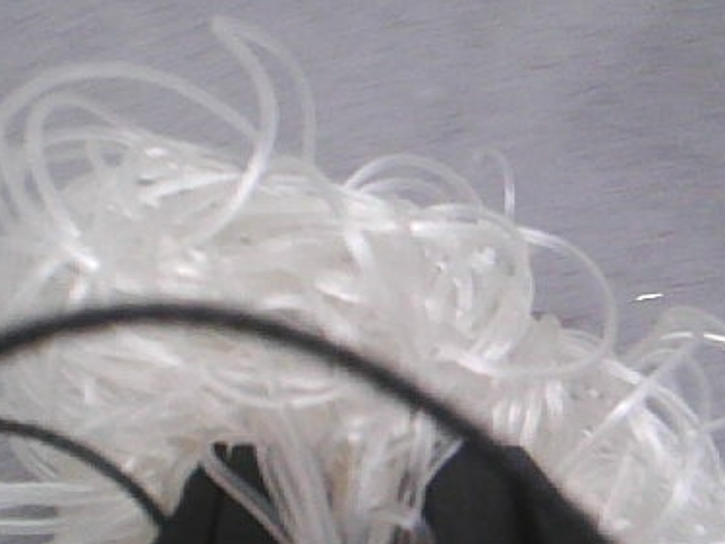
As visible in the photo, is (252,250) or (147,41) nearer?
(252,250)

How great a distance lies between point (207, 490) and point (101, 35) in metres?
0.43

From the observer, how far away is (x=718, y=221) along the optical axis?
1.566 feet

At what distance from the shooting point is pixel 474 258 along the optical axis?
0.15m

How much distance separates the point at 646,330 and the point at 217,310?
0.34 m

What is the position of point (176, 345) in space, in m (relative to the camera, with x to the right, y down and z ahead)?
(-0.025, 0.010, 0.128)

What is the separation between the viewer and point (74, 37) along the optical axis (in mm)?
482

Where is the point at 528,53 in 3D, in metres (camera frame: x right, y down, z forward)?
(0.093, -0.122, 0.532)

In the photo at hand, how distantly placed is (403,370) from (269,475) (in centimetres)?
3.5

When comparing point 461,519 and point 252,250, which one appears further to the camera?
point 252,250

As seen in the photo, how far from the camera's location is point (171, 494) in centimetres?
11.6

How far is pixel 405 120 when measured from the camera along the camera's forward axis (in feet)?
1.59

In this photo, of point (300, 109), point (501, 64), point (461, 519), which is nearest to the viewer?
point (461, 519)

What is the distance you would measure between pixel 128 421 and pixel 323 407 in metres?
0.03

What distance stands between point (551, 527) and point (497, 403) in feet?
0.17

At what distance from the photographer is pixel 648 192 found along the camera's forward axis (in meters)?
0.48

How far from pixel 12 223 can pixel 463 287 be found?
0.31m

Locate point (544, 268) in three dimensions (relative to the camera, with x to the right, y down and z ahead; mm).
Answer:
(85, -2, 442)

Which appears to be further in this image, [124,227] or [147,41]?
[147,41]

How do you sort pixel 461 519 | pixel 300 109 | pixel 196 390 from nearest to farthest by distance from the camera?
1. pixel 461 519
2. pixel 196 390
3. pixel 300 109

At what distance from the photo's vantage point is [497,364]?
0.14 m

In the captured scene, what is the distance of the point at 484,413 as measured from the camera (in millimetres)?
141

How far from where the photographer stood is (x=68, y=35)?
0.48 metres
